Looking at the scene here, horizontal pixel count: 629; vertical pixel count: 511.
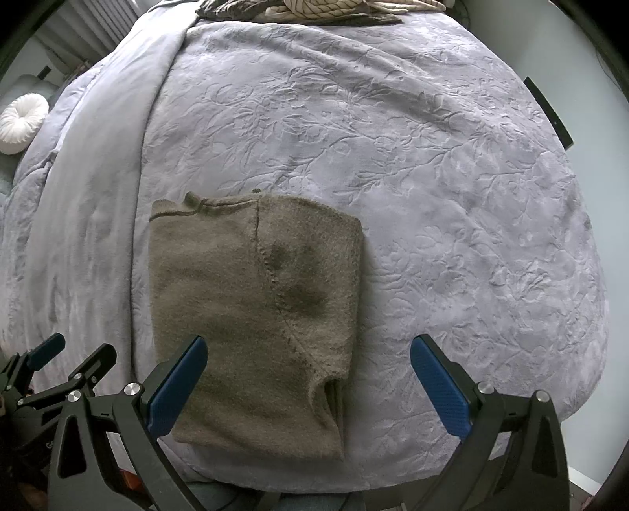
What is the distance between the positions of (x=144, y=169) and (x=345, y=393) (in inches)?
17.09

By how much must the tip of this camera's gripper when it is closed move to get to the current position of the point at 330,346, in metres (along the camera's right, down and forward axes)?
(0.016, 0.031, 0.069)

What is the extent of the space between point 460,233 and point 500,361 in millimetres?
157

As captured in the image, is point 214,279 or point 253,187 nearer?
point 214,279

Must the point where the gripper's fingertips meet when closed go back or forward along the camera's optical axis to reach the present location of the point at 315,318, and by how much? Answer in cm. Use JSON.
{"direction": "forward", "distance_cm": 8.3}

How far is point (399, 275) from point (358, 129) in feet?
0.640

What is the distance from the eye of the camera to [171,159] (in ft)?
0.997

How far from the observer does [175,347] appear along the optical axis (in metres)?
0.202

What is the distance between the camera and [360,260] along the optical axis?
0.790ft

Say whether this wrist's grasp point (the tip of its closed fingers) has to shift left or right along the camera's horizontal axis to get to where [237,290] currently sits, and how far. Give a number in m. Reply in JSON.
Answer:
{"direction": "left", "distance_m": 0.068}

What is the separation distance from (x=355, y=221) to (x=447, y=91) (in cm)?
27.2

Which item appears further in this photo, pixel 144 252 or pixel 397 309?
pixel 144 252

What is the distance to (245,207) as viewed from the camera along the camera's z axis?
23.8 cm

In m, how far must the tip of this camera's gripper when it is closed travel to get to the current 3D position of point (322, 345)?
0.077

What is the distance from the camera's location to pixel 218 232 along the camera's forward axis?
24.2 cm

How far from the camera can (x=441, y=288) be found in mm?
224

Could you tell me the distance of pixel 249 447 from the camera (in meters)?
0.184

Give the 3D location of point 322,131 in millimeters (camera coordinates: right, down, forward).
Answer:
(17, -177, 279)

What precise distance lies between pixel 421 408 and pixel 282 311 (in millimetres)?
177

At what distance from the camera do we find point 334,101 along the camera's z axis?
0.928 feet

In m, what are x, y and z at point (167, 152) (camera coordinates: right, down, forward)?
(-0.229, -0.185, 0.307)

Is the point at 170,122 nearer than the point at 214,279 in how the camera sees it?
No

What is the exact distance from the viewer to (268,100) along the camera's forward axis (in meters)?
0.290

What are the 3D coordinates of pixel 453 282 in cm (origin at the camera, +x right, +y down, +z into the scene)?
(15.2, 1.6, 22.4)

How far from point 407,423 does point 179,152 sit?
46.8 centimetres
